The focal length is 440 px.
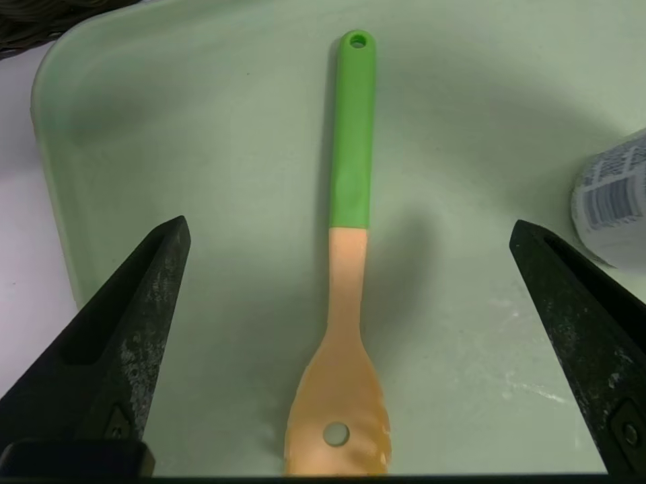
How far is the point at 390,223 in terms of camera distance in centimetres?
16.9

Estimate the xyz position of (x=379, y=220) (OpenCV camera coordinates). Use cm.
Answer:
(2.2, -0.8, 16.9)

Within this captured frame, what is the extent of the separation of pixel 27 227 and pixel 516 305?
0.197 meters

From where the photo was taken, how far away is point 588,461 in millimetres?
160

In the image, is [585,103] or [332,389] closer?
[332,389]

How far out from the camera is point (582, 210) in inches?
6.06

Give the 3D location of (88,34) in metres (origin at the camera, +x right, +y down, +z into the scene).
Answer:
(-0.091, -0.081, 0.167)

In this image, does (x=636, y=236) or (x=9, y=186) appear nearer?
(x=636, y=236)

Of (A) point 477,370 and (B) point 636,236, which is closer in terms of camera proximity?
(B) point 636,236

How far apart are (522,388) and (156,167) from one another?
165 mm

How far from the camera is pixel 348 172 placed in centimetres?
15.8

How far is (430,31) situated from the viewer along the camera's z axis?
0.575ft

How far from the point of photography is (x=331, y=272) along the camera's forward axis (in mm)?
157

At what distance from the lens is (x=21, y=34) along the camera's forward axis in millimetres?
161

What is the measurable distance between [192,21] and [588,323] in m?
0.173

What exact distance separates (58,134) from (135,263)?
4.17 inches

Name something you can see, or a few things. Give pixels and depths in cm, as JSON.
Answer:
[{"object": "spatula", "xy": [351, 269], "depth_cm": 15.5}]

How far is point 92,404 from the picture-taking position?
0.065 metres
